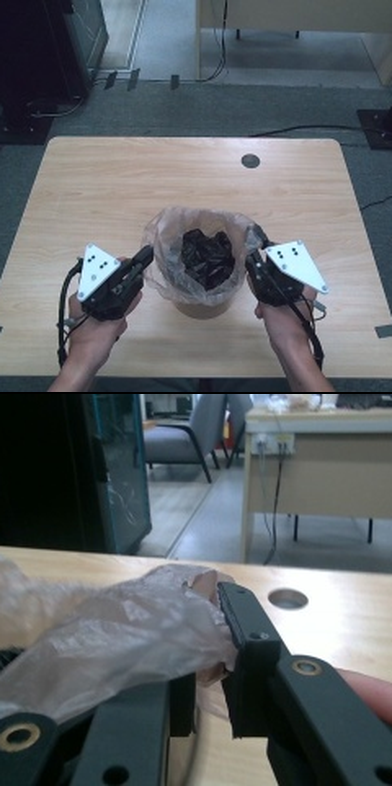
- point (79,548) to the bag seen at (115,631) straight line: 147.3 cm.
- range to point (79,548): 146.4 cm.
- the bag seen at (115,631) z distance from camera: 8.1 cm.
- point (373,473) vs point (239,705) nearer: Point (239,705).
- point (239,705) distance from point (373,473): 159.1 cm.
